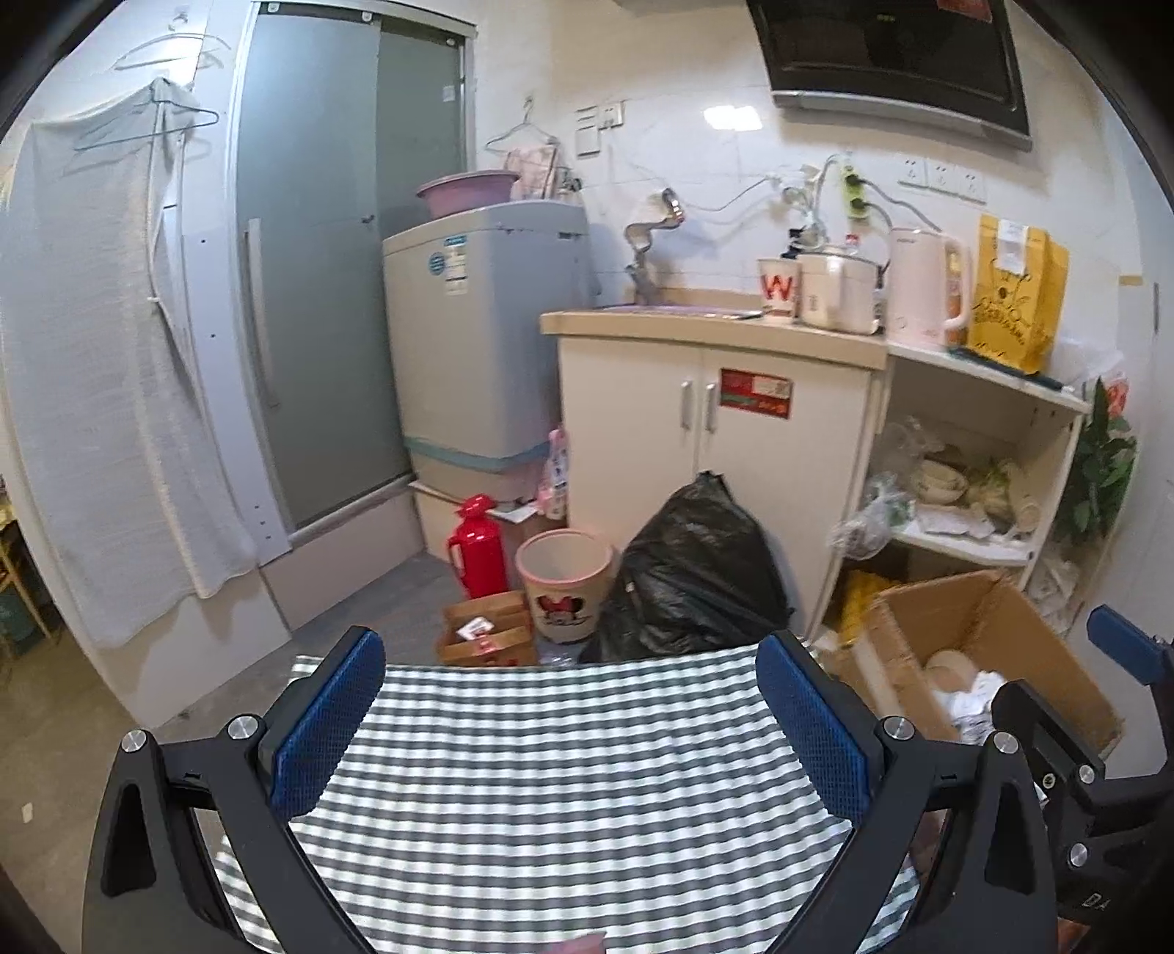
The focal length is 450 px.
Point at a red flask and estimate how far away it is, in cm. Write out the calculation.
Pixel: (475, 544)
Edge pixels: (448, 551), (501, 542)
Apparent size = √((501 − 448)² + (551 − 542)²) = 54 px
Real size ≈ 13.9 cm
Depth = focal length × real size / apparent size = 450 × 13.9 / 54 = 115.8 cm
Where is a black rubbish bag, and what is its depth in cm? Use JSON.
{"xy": [698, 584], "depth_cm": 86.9}
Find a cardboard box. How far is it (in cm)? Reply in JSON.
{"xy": [511, 641], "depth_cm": 85.3}
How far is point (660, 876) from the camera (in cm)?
24.3
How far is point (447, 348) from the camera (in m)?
1.075
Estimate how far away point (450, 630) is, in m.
0.890
